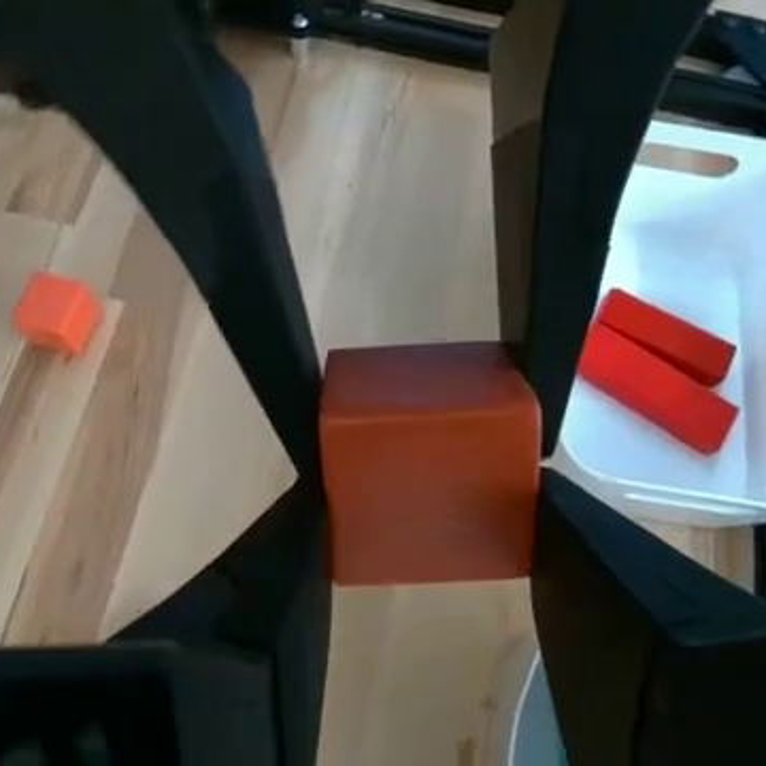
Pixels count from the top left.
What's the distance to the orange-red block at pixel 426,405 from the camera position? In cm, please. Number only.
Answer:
9.4
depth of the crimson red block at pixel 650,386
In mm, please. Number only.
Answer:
383
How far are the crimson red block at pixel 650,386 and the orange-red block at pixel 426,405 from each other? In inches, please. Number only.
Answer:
12.8
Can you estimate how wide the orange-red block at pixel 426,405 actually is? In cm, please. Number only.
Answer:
2.9
